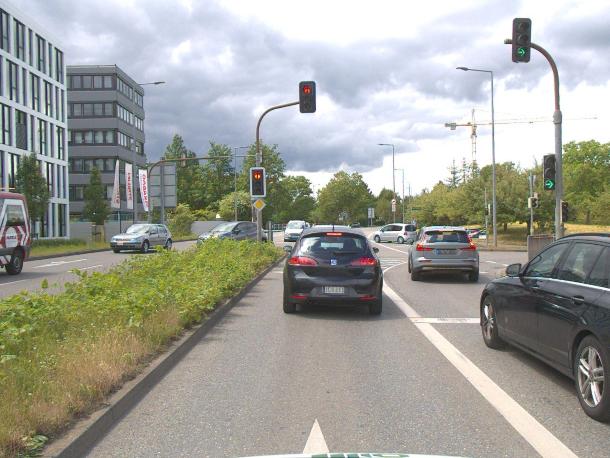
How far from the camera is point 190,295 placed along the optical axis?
9.53m

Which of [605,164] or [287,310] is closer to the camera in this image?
[287,310]

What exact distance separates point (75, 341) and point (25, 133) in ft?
169

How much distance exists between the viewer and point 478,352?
24.3ft

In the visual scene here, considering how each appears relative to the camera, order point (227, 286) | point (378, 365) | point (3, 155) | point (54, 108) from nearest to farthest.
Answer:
point (378, 365), point (227, 286), point (3, 155), point (54, 108)

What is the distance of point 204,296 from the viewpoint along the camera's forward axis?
29.0 feet

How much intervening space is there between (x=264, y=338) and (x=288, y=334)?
0.39m

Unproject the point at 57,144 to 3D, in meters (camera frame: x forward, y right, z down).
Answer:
(58.59, -23.21, -7.52)

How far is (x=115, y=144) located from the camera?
79477 millimetres

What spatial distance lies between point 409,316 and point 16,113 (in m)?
48.3

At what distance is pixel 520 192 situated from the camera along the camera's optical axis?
5242 centimetres

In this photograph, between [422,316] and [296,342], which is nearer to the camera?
[296,342]

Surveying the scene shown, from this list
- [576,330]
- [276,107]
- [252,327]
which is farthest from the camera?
[276,107]

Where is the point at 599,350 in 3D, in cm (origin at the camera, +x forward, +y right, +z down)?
(495, 240, 94)

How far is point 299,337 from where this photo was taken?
8423 mm

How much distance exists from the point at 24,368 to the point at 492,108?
35.5 m

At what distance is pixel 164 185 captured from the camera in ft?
159

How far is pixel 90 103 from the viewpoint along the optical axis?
7926 cm

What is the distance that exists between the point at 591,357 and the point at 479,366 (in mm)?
1752

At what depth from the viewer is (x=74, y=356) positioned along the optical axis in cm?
564

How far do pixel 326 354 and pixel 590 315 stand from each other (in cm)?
324

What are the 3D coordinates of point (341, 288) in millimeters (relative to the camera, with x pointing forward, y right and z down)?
(10117, 604, 929)

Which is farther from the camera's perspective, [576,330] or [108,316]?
[108,316]
